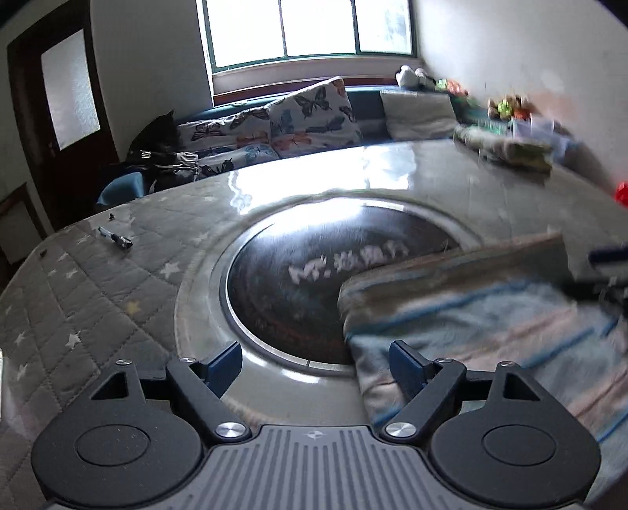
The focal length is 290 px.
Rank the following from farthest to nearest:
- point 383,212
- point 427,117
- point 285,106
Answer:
point 427,117, point 285,106, point 383,212

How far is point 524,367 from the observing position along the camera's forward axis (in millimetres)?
125

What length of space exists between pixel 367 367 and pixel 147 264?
26.3cm

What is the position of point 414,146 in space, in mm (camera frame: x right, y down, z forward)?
(201, -263, 533)

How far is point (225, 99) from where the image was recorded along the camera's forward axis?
1830 mm

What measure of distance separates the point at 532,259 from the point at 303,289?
0.627ft

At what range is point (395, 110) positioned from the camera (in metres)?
1.768

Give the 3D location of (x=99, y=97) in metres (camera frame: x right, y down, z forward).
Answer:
(-1.524, -1.246, 1.312)

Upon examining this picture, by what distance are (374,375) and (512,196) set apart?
357 millimetres

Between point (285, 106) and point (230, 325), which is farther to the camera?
point (285, 106)

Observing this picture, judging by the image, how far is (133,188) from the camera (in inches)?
43.59

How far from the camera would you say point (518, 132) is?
4.379 feet

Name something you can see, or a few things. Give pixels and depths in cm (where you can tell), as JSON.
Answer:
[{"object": "striped towel", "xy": [490, 318], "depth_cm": 15.8}, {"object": "dark wooden door", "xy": [59, 105]}, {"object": "window", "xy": [309, 28]}, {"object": "black round cooktop", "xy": [290, 290], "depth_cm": 23.9}, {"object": "broad round table", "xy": [117, 290], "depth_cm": 25.5}]

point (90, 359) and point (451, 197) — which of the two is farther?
point (451, 197)

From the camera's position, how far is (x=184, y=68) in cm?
143.1

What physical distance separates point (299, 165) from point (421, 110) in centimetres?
178.6

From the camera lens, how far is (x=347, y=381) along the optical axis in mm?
166

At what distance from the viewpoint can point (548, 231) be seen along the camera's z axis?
265 millimetres
